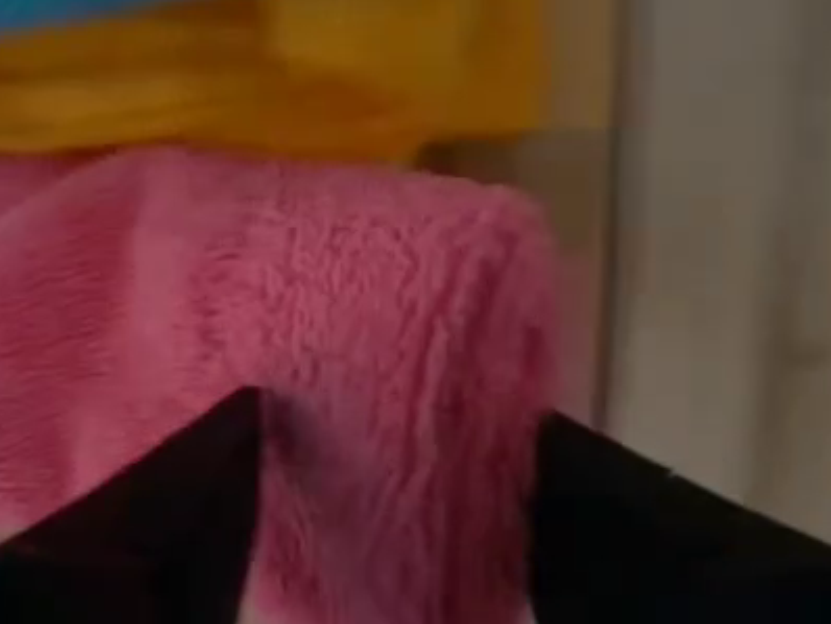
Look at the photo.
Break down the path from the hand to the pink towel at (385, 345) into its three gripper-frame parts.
left: 2 mm, up: 20 mm, back: 14 mm

